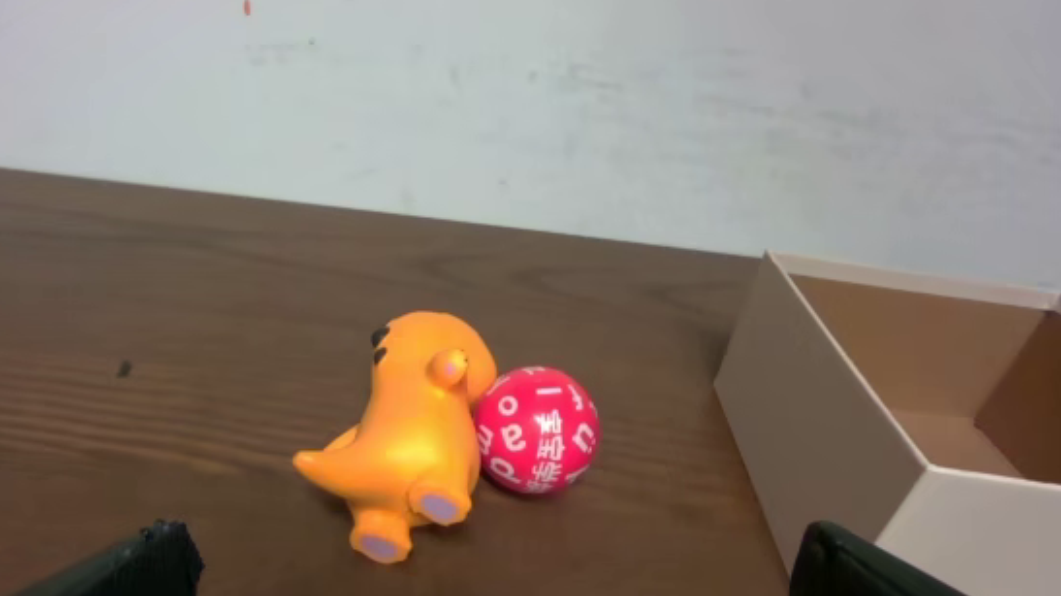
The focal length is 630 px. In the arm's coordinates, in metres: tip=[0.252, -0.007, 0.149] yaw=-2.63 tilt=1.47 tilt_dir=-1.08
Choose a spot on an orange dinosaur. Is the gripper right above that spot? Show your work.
Orange dinosaur: at (398, 466)
Spot straight below the gripper: below the image
Error right in the image ≈ -0.021 m
Error up in the image ≈ 0.124 m
Image right, in the arm's axes = (cos(yaw), sin(yaw)) = (cos(-2.63), sin(-2.63)) = (-0.872, -0.490)
Image up, in the arm's axes = (-sin(yaw), cos(yaw)) = (0.490, -0.872)
Move = error right × image right + error up × image up = -0.021 × (-0.872, -0.490) + 0.124 × (0.490, -0.872) = (0.079, -0.098) m
New position = tip + move = (0.252, -0.007) + (0.079, -0.098) = (0.331, -0.105) m
Length of the move = √(0.079² + (-0.098)²) = 0.126 m
Lined up (within 0.02 m)? 0.126 ≥ 0.02, so no
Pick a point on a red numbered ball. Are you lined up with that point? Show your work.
Red numbered ball: at (538, 418)
Spot straight below the gripper: below the image
Error right in the image ≈ 0.039 m
Error up in the image ≈ 0.164 m
Image right, in the arm's axes = (cos(yaw), sin(yaw)) = (cos(-2.63), sin(-2.63)) = (-0.872, -0.490)
Image up, in the arm's axes = (-sin(yaw), cos(yaw)) = (0.490, -0.872)
Move = error right × image right + error up × image up = 0.039 × (-0.872, -0.490) + 0.164 × (0.490, -0.872) = (0.046, -0.162) m
New position = tip + move = (0.252, -0.007) + (0.046, -0.162) = (0.298, -0.169) m
Length of the move = √(0.046² + (-0.162)²) = 0.168 m
Lined up (within 0.02 m)? 0.168 ≥ 0.02, so no
